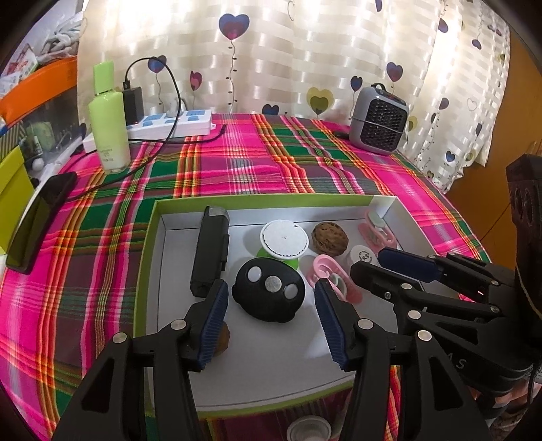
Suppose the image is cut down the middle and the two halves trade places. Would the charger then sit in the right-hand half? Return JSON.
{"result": "yes"}

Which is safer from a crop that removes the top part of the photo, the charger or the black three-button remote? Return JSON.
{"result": "the black three-button remote"}

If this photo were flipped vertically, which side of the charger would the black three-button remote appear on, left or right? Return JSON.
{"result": "right"}

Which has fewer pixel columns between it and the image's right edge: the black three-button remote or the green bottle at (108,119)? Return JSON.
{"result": "the black three-button remote"}

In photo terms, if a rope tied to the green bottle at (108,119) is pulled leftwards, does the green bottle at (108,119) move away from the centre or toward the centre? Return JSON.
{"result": "away from the centre"}

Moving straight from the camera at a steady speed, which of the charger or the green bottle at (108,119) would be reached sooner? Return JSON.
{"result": "the green bottle"}

